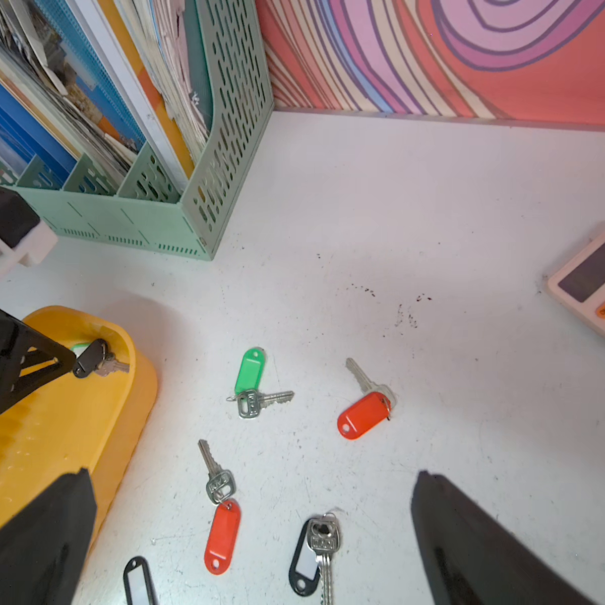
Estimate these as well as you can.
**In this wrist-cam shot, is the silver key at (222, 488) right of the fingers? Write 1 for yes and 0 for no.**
0

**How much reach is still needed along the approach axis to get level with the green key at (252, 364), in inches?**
8.3in

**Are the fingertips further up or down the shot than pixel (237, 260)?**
down

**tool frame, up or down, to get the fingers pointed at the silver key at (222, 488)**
down

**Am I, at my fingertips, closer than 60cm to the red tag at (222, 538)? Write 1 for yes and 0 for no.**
1

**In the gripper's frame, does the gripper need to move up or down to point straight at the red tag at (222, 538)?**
down

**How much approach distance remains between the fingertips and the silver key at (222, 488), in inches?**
5.3in

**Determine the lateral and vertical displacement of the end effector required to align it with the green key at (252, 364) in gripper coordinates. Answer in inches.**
left: 0.3in, down: 4.4in

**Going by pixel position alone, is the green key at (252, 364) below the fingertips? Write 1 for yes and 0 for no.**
0

